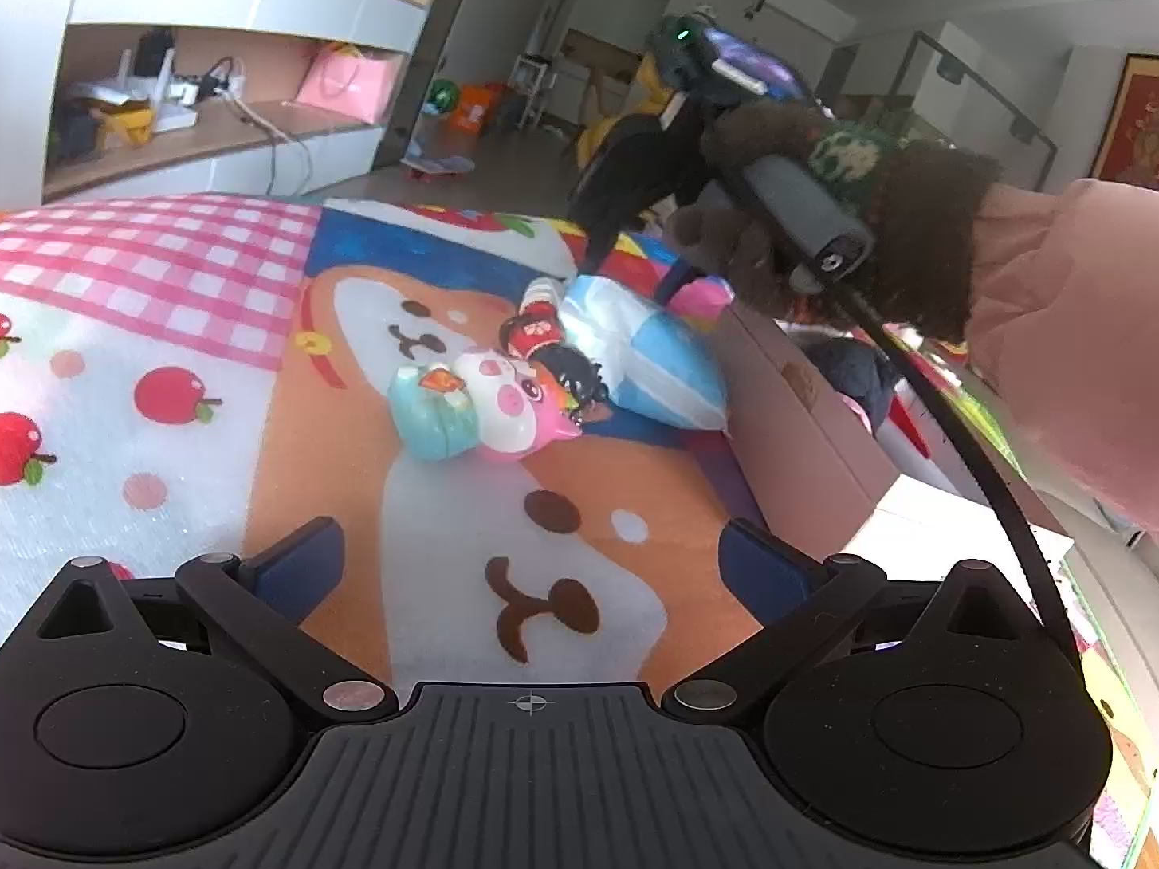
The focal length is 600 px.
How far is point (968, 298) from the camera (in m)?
0.21
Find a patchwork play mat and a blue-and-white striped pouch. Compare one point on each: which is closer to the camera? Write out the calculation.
Patchwork play mat: at (129, 363), depth ≈ 18.2 cm
Blue-and-white striped pouch: at (639, 355), depth ≈ 28.8 cm
Depths: 18.2 < 28.8
Closer: patchwork play mat
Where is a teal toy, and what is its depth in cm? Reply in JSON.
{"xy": [432, 410], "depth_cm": 19.9}
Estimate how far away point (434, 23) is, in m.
2.23
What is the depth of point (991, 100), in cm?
197.7
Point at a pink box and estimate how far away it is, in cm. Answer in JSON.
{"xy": [807, 426], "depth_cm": 24.9}
